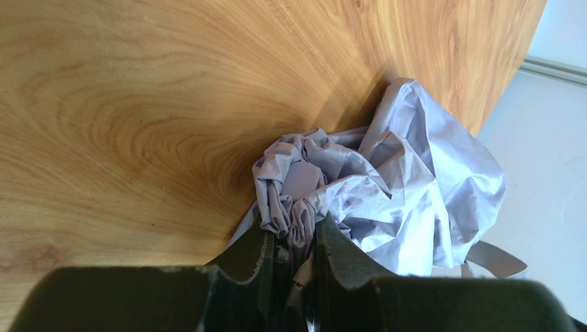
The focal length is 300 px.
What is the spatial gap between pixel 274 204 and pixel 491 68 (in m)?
0.52

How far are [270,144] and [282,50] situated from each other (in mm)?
45

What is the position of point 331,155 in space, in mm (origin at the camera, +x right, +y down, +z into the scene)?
(16, -7, 142)

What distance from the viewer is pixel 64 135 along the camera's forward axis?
0.08 metres

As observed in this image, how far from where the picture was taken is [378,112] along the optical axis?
19.5 centimetres

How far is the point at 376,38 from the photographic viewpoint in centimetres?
17.7

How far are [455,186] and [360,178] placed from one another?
137 mm

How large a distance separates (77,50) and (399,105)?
17.8 cm

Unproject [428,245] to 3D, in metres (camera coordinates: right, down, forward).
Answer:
(0.091, 0.054, 0.209)

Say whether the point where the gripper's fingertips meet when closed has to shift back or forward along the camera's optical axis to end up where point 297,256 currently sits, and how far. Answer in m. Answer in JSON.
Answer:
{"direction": "back", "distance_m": 0.041}

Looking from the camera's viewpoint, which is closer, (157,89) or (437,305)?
(437,305)

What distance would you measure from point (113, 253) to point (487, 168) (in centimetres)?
25.5

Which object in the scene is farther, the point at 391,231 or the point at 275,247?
the point at 391,231

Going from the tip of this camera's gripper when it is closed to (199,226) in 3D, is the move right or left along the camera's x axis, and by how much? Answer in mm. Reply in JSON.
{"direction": "left", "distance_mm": 45}

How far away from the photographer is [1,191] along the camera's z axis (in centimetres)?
7.6

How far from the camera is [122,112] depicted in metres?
0.09

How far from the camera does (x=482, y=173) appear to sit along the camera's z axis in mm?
234

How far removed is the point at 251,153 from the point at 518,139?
820mm

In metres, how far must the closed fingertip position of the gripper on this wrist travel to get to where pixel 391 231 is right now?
0.06

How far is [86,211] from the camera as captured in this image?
0.313 feet

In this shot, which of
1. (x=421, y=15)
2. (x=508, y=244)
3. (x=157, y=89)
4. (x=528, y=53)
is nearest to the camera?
(x=157, y=89)

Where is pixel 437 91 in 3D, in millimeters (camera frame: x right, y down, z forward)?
(147, -83, 317)

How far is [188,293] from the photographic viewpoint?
3.2 cm

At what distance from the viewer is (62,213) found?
0.09m

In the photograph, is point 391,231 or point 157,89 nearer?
point 157,89

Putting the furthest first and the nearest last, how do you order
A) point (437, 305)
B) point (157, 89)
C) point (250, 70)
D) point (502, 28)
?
1. point (502, 28)
2. point (250, 70)
3. point (157, 89)
4. point (437, 305)

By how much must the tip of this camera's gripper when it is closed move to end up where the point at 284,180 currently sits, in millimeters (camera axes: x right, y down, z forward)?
(-5, -12, -23)
